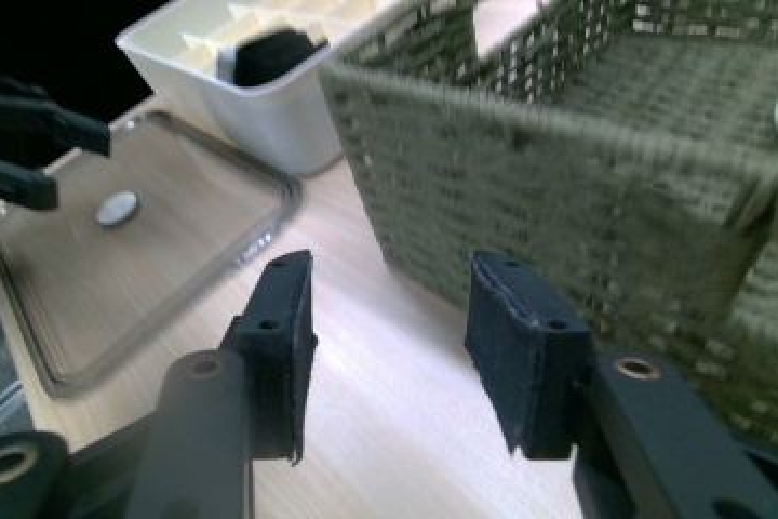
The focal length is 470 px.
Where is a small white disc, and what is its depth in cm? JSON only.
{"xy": [119, 206], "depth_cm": 38.6}
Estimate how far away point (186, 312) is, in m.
0.288
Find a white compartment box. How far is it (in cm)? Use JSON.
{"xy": [271, 117], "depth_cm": 29.8}
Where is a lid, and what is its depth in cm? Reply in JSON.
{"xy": [173, 208], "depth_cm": 36.7}
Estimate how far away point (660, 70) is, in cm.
29.1
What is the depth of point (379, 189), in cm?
21.0
